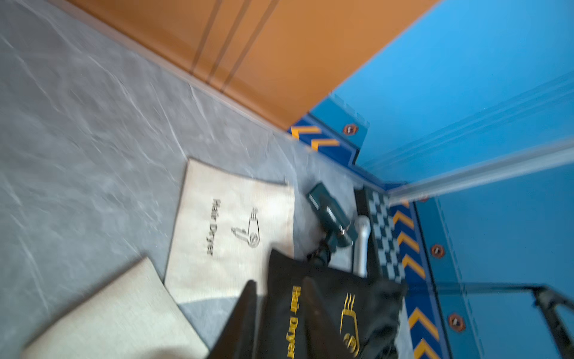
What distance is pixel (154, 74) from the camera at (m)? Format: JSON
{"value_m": 0.379}
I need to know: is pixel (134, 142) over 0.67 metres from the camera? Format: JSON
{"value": false}
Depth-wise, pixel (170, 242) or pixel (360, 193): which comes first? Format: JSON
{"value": "pixel (170, 242)"}
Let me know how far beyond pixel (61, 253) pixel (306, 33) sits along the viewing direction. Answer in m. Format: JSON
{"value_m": 0.126}
